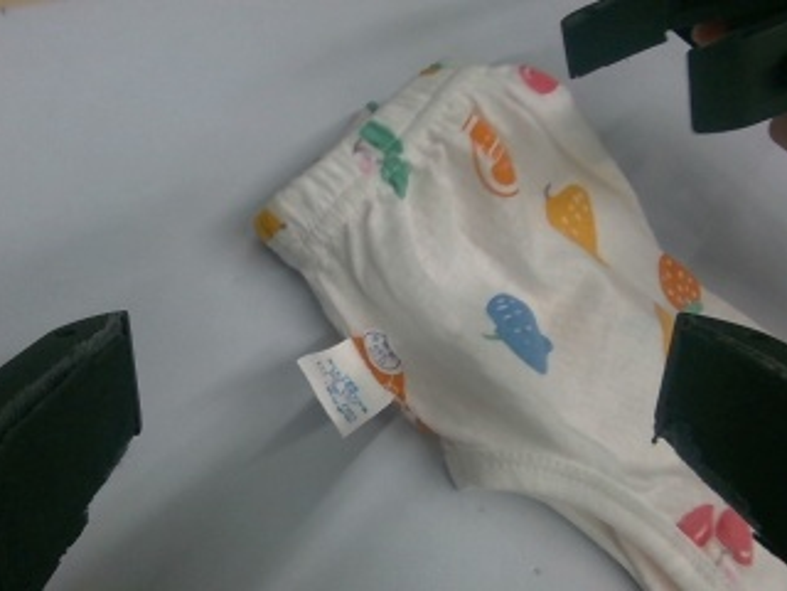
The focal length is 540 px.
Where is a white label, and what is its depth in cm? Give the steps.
Pixel: (350, 392)
Edges: (321, 352), (367, 416)
Span in the image = √((367 - 321)² + (416 - 352)²) = 79 px
Actual span ≈ 2.0 cm
Depth = focal length × actual span / span in the image = 540 × 2.0 / 79 = 13.7 cm
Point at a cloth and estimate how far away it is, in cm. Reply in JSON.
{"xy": [458, 230], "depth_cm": 15.9}
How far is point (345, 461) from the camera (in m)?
0.143
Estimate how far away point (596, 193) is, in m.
0.203
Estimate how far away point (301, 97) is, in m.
0.211
